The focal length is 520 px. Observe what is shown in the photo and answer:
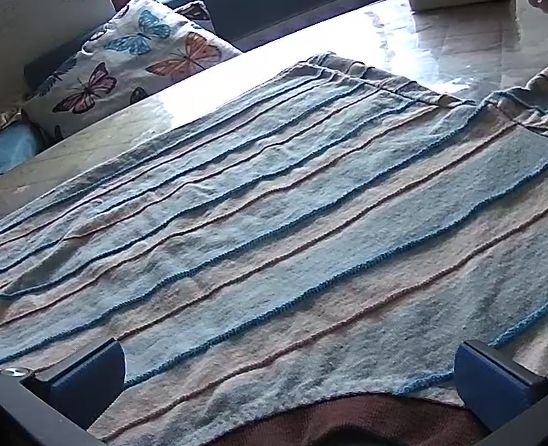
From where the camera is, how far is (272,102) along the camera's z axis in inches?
16.72

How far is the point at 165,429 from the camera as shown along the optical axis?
6.87 inches

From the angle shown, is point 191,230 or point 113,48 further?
point 113,48

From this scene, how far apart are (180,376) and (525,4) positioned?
1.624 feet

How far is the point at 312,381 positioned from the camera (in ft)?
0.561

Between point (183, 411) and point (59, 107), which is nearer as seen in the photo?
point (183, 411)

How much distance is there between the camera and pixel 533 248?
184 mm

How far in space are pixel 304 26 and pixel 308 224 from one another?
1.788 meters

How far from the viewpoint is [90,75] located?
1508 millimetres

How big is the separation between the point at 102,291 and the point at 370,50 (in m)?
0.339

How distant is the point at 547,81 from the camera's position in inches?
10.44

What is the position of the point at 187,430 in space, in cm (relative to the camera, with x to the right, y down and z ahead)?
(-3.1, 7.3, 17.0)

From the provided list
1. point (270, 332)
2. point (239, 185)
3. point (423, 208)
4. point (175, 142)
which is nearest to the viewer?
point (270, 332)

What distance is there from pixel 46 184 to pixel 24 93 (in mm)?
1605

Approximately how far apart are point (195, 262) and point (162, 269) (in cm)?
1.9

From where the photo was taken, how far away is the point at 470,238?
20.2 cm

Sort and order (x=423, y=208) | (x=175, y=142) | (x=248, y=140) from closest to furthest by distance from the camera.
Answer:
(x=423, y=208)
(x=248, y=140)
(x=175, y=142)

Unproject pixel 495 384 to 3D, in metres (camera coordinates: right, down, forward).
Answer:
(0.051, 0.037, 0.107)

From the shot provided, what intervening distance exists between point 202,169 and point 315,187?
11.2cm

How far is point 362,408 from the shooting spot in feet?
0.499

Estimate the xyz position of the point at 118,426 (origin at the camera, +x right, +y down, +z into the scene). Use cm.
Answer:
(-6.1, 7.9, 18.3)

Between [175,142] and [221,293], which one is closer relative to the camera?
[221,293]

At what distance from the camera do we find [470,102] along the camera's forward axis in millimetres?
290
